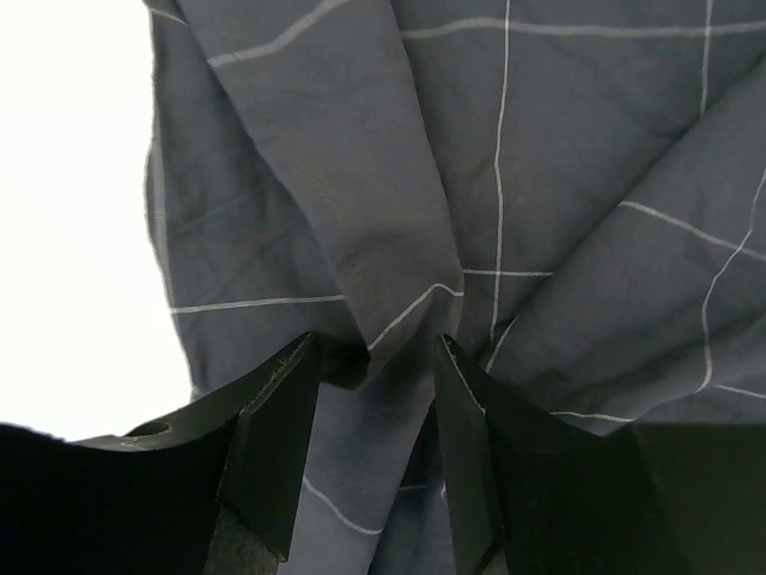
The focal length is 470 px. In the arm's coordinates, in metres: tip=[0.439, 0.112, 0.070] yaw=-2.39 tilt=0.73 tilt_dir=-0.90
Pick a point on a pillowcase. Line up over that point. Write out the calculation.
Pillowcase: at (396, 300)
Going straight down, the gripper lands at: (374, 338)
Gap right in the picture ≈ 0.007 m
Gap up in the picture ≈ 0.012 m
Picture right, in the arm's axes = (cos(yaw), sin(yaw)) = (cos(-2.39), sin(-2.39)) = (-0.731, -0.683)
Picture up, in the arm's axes = (-sin(yaw), cos(yaw)) = (0.683, -0.731)
Move = gap right × picture right + gap up × picture up = 0.007 × (-0.731, -0.683) + 0.012 × (0.683, -0.731) = (0.003, -0.014) m
Target = tip + move = (0.439, 0.112) + (0.003, -0.014) = (0.442, 0.098) m
Length of the move = √(0.003² + (-0.014)²) = 0.014 m
Lined up to begin with (within 0.02 m)? 0.014 < 0.02, so yes
